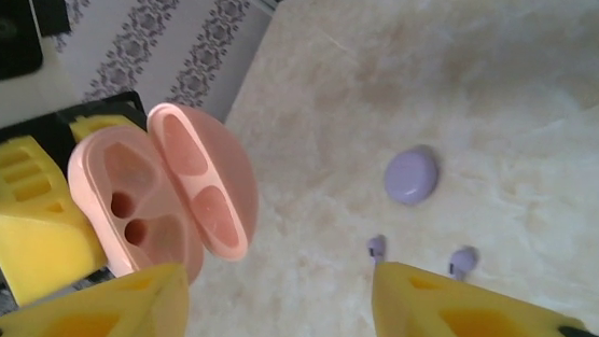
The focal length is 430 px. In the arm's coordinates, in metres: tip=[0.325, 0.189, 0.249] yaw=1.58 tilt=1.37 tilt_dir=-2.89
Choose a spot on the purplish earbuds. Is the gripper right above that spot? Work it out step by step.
Purplish earbuds: at (375, 246)
Where the gripper would land: below the picture
Offset right in the picture ≈ -0.135 m
Offset up in the picture ≈ 0.154 m
Picture right, in the arm's axes = (cos(yaw), sin(yaw)) = (cos(1.58), sin(1.58)) = (-0.009, 1.000)
Picture up, in the arm's axes = (-sin(yaw), cos(yaw)) = (-1.000, -0.009)
Move = offset right × picture right + offset up × picture up = -0.135 × (-0.009, 1.000) + 0.154 × (-1.000, -0.009) = (-0.153, -0.136) m
Target = tip + move = (0.325, 0.189) + (-0.153, -0.136) = (0.172, 0.053) m
Distance to move = √((-0.153)² + (-0.136)²) = 0.205 m
Lined up (within 0.02 m)? 0.205 ≥ 0.02, so no
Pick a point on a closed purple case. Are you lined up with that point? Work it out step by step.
Closed purple case: at (409, 174)
Where the gripper would land: below the picture
Offset right in the picture ≈ -0.077 m
Offset up in the picture ≈ 0.193 m
Picture right, in the arm's axes = (cos(yaw), sin(yaw)) = (cos(1.58), sin(1.58)) = (-0.009, 1.000)
Picture up, in the arm's axes = (-sin(yaw), cos(yaw)) = (-1.000, -0.009)
Move = offset right × picture right + offset up × picture up = -0.077 × (-0.009, 1.000) + 0.193 × (-1.000, -0.009) = (-0.192, -0.079) m
Target = tip + move = (0.325, 0.189) + (-0.192, -0.079) = (0.133, 0.110) m
Distance to move = √((-0.192)² + (-0.079)²) = 0.208 m
Lined up (within 0.02 m)? 0.208 ≥ 0.02, so no
